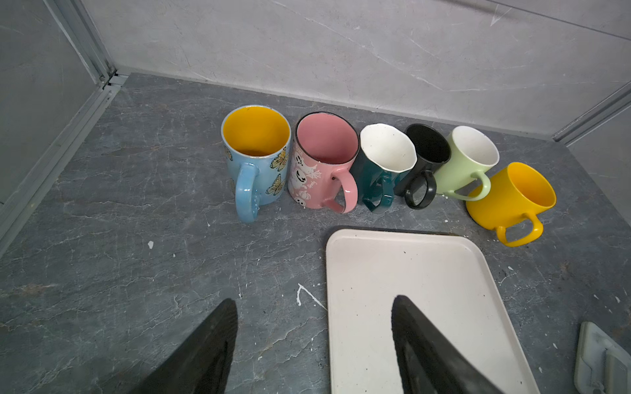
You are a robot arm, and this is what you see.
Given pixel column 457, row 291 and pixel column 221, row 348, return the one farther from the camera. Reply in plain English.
Farther: pixel column 457, row 291
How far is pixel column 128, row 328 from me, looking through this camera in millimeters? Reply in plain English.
About 243mm.
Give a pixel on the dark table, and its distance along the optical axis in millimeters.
column 136, row 239, 290mm
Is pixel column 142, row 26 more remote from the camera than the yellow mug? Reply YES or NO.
YES.
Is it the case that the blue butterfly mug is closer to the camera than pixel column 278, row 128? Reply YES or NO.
YES.
